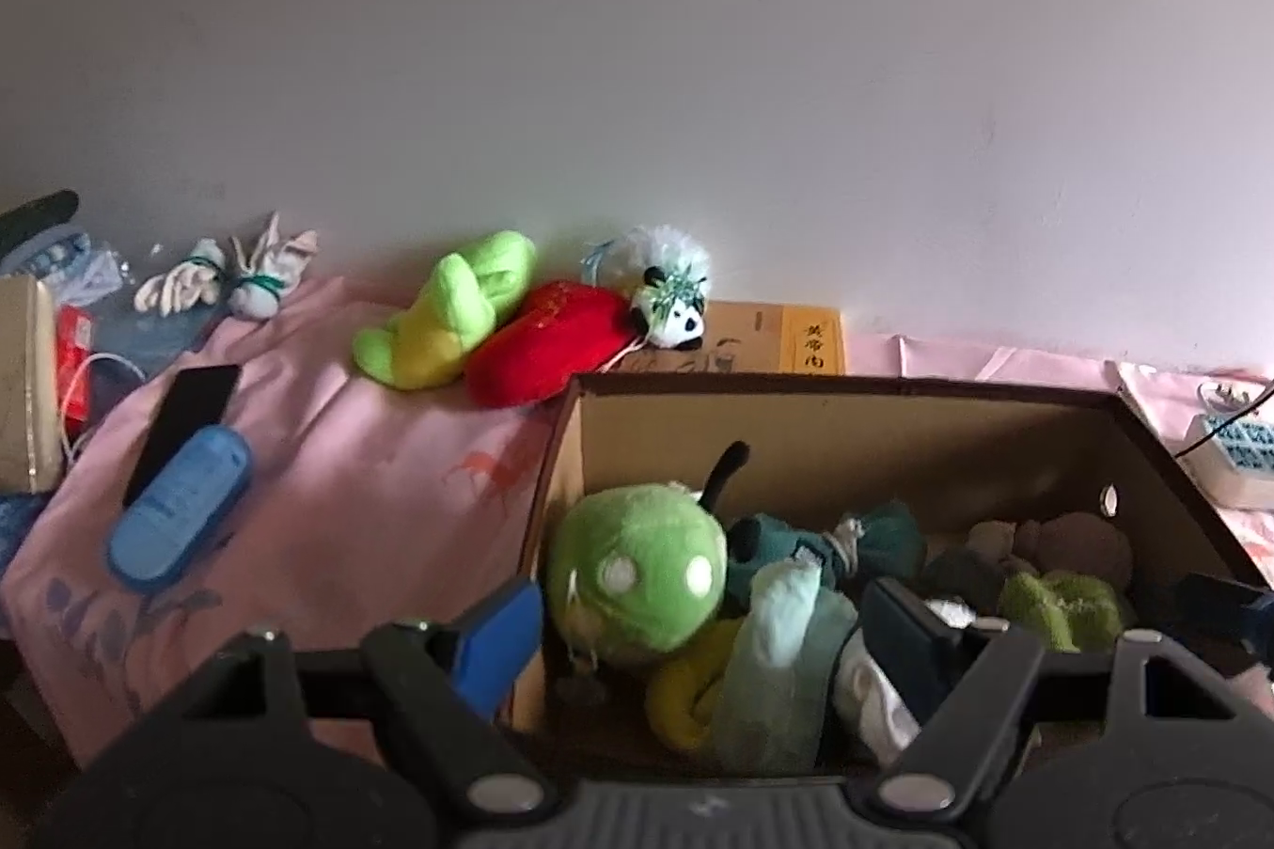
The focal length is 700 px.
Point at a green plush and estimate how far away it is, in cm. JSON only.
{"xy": [637, 564], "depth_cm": 26.3}
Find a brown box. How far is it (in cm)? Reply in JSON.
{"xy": [966, 453], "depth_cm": 39.7}
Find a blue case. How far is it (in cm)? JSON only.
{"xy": [156, 539], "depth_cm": 35.0}
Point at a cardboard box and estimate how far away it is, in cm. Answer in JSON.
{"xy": [794, 339], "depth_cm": 61.1}
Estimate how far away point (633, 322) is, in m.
0.572
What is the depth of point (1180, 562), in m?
0.307
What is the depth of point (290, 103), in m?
0.579
